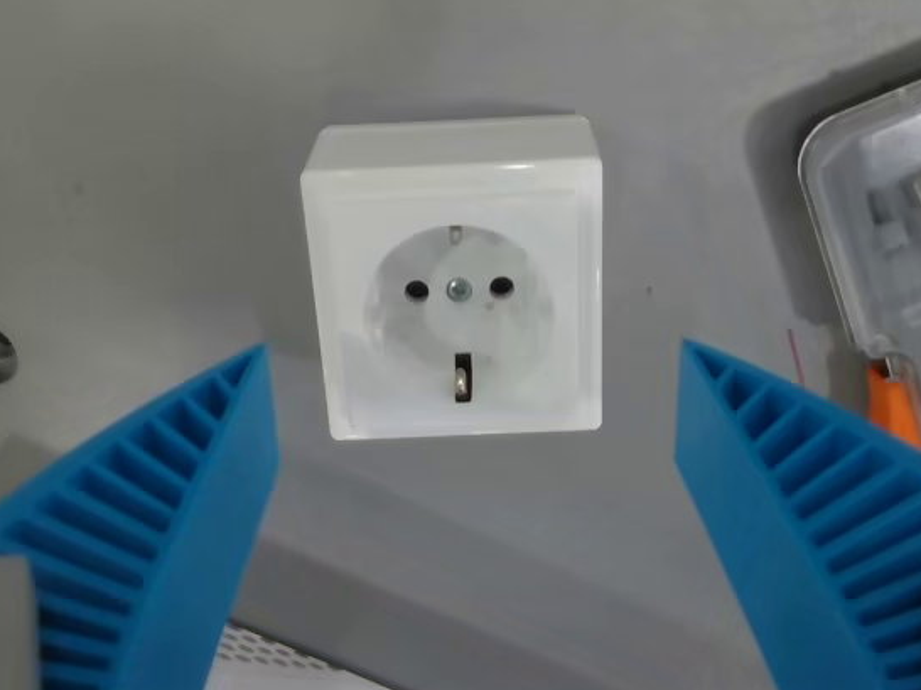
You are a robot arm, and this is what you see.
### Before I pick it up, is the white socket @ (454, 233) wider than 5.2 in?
no

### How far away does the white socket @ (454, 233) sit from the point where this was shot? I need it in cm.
It's about 22.1 cm away.

